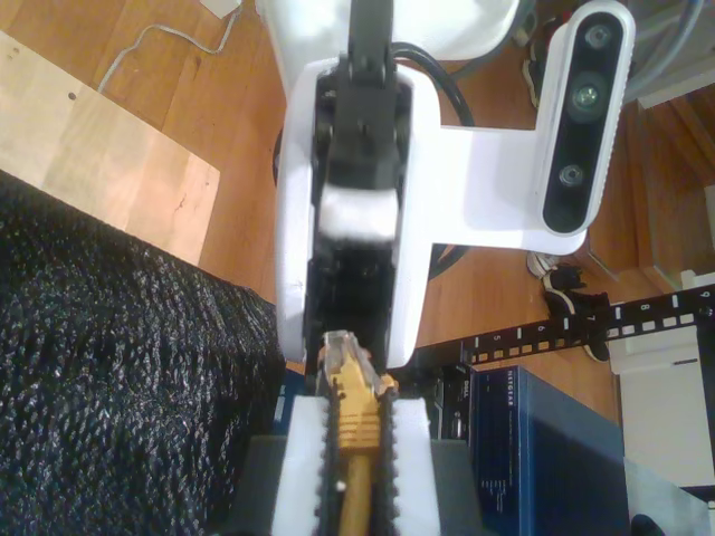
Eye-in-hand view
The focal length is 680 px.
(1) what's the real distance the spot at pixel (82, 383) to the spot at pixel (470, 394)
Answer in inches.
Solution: 12.4 in.
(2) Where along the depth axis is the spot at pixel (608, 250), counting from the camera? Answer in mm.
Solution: 2990 mm.
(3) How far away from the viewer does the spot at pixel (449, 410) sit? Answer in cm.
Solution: 59.4 cm.
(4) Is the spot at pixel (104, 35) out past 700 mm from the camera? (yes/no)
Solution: Yes.
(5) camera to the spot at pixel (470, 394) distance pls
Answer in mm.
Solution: 589 mm.
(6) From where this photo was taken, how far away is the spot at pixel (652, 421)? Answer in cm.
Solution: 276.3 cm.
